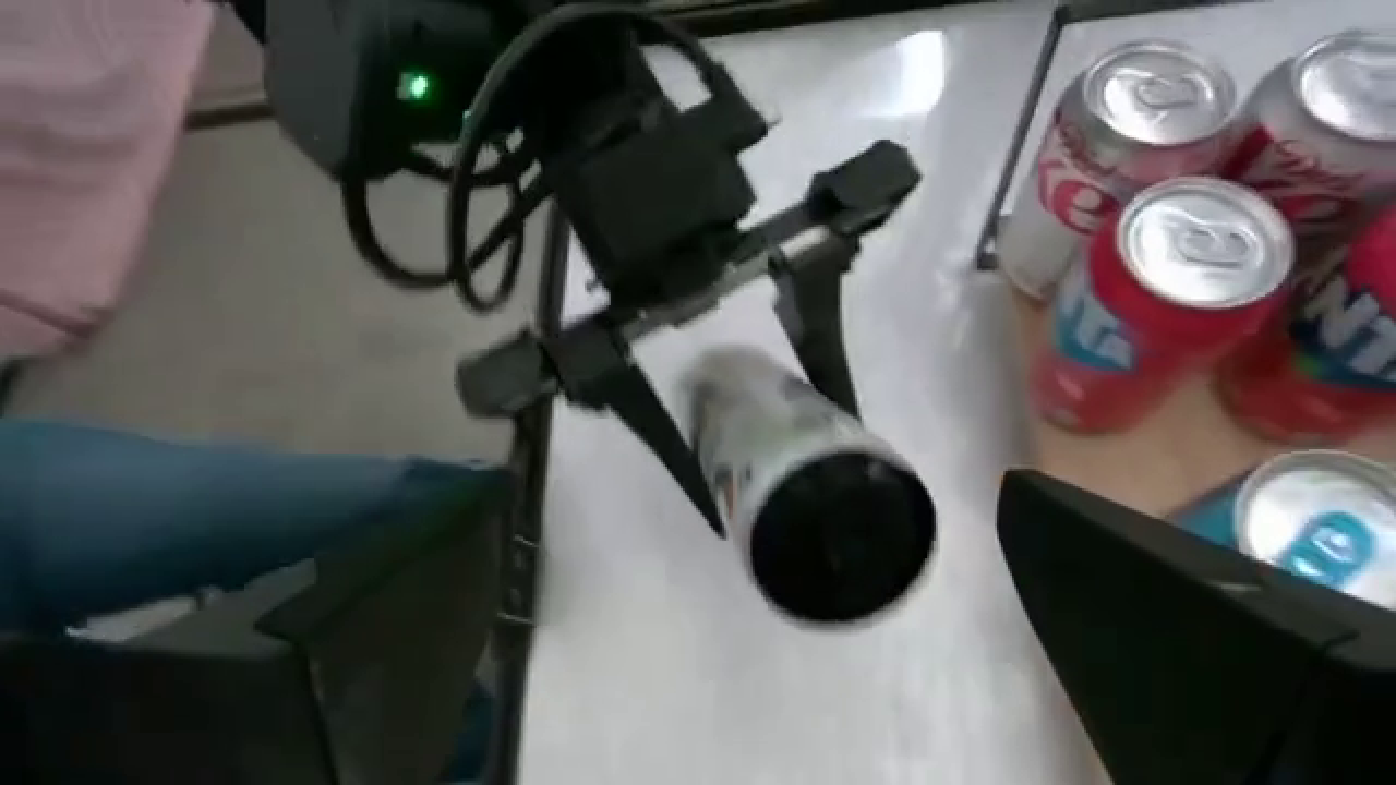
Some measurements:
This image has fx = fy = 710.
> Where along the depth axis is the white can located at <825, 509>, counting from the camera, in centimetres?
I'd say 19.5 centimetres.
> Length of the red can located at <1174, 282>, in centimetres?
I'd guess 11.7 centimetres.
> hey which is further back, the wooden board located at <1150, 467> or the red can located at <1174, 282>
the wooden board
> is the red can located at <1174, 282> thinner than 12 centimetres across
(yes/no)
yes
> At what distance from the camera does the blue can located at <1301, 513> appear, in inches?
Looks like 7.8 inches.
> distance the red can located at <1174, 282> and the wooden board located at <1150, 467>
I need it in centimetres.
About 12.6 centimetres apart.
